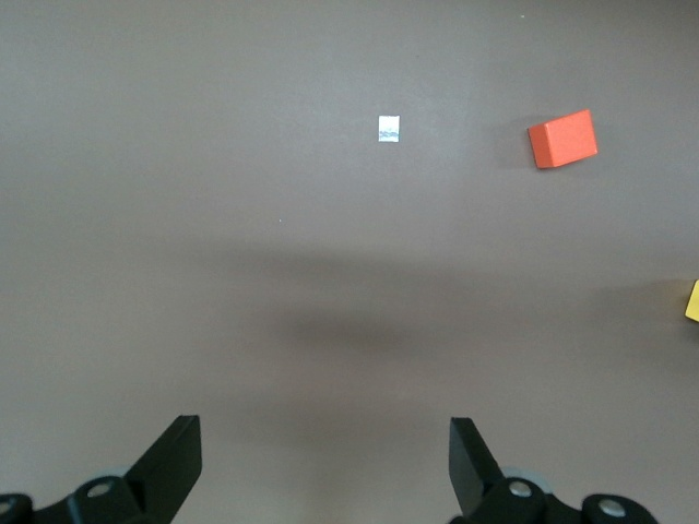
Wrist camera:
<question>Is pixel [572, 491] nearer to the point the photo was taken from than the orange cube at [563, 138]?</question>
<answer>Nope.</answer>
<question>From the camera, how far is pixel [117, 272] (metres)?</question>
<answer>0.549 metres.</answer>
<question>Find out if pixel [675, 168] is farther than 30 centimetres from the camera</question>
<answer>Yep.</answer>
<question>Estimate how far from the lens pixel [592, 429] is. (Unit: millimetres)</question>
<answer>576 millimetres.</answer>
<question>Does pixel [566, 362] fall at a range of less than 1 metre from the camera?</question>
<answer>Yep.</answer>
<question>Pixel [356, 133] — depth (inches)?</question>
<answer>19.7 inches.</answer>
